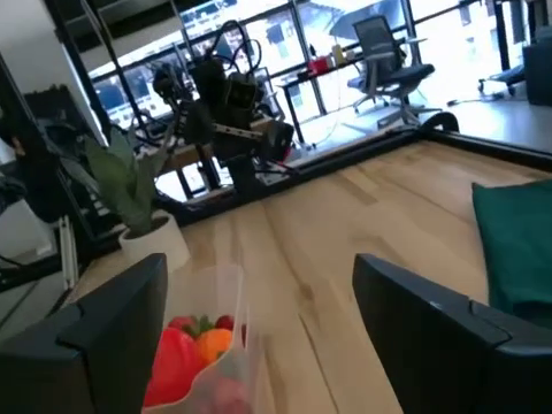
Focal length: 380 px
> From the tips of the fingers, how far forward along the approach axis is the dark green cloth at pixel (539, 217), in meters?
0.255
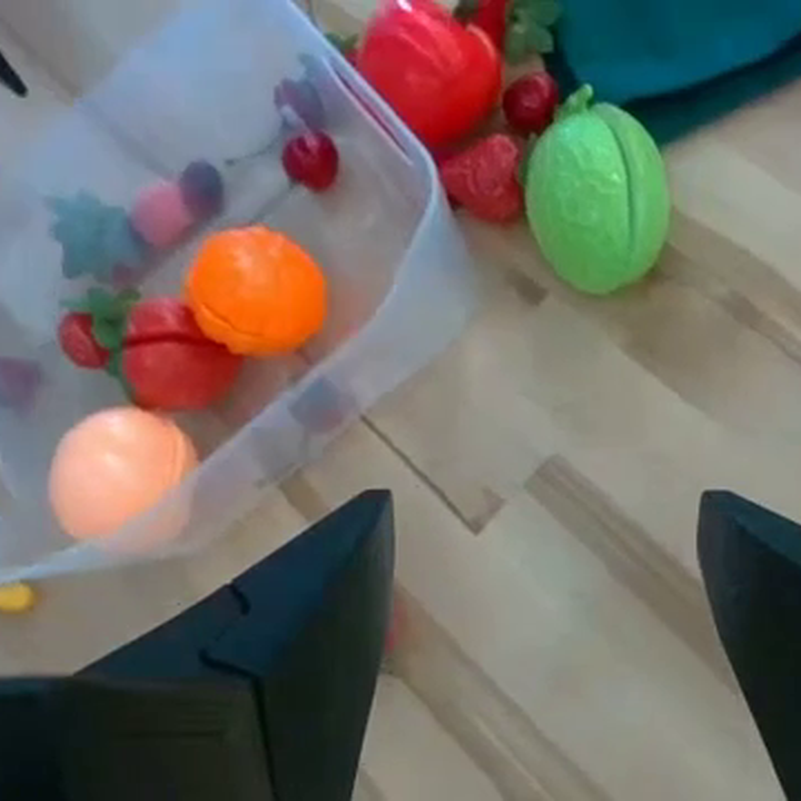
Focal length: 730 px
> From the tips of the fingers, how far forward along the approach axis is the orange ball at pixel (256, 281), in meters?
0.164
